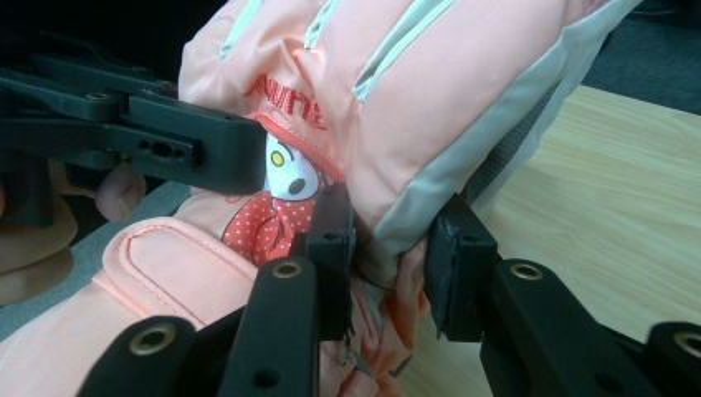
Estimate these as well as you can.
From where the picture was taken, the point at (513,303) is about 0.060 m away.
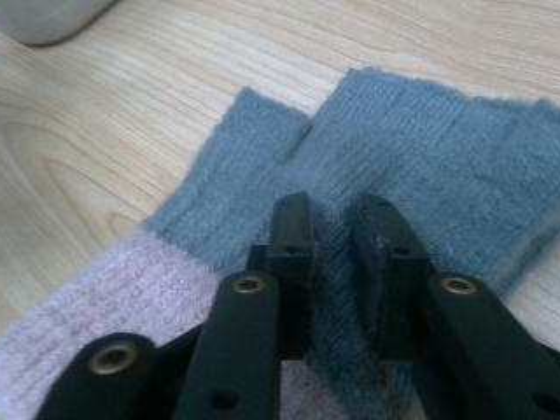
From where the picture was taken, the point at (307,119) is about 0.132 m away.
